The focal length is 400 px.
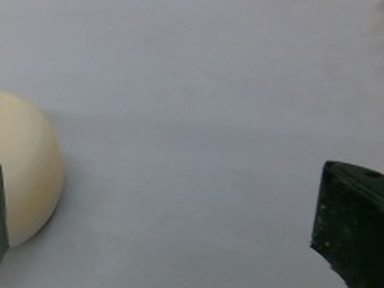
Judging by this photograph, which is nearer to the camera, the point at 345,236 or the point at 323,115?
the point at 345,236

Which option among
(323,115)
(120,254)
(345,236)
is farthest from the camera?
(323,115)

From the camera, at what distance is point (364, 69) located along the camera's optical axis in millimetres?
230

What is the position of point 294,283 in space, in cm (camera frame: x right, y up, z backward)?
(3.8, -5.3, -15.4)

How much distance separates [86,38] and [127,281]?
15.2 cm

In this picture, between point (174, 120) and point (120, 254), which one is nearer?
point (120, 254)

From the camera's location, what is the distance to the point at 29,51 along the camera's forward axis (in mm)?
226

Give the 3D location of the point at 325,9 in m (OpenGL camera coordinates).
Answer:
(0.080, 0.082, -0.262)

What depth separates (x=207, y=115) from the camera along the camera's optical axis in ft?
0.666

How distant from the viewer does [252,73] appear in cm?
22.4

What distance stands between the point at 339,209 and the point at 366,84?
5.88 inches

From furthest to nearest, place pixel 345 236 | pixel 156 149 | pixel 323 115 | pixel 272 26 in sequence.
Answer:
pixel 272 26 > pixel 323 115 > pixel 156 149 > pixel 345 236

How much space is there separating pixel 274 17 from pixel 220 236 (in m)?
0.152

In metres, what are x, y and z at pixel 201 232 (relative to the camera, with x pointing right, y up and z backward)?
(0.004, -0.037, -0.164)

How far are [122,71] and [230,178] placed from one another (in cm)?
8.9

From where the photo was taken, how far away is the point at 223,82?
218 millimetres

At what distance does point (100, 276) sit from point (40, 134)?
60 mm

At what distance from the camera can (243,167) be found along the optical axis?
0.185 m

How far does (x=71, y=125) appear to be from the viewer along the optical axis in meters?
0.193

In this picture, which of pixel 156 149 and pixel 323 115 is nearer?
pixel 156 149

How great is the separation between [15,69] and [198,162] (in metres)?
0.121

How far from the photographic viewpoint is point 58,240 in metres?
0.156

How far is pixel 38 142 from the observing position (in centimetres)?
14.6
